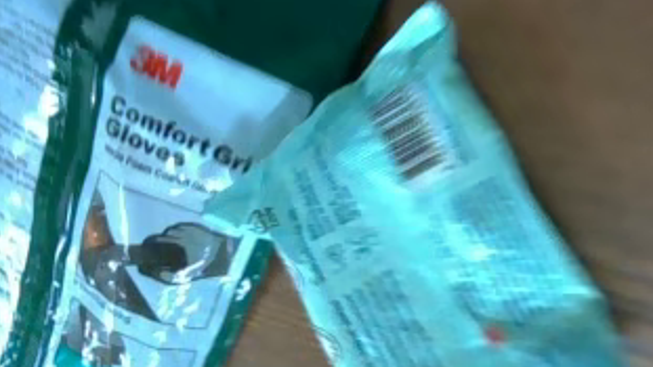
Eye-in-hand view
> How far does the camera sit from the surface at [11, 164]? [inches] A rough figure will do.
9
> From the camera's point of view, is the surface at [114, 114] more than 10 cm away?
Yes
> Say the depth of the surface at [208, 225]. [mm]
215
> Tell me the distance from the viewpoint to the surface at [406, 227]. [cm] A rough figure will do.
17
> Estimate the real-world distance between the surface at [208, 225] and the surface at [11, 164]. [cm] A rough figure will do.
7
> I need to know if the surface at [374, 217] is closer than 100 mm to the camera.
No
